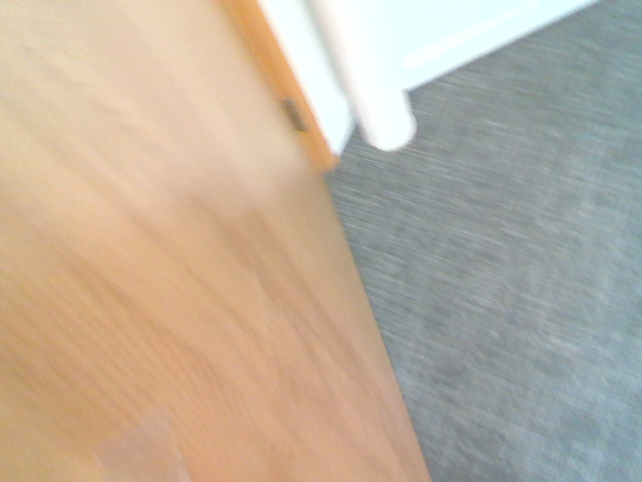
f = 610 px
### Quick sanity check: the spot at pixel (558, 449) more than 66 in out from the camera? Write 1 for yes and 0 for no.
0

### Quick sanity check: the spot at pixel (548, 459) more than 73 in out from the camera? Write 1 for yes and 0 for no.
0

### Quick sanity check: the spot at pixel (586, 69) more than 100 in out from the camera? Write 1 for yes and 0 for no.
0

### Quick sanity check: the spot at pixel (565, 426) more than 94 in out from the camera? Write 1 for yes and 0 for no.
0

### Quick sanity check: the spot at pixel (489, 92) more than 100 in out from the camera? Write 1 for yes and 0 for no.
0

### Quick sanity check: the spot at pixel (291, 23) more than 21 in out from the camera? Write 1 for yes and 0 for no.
1

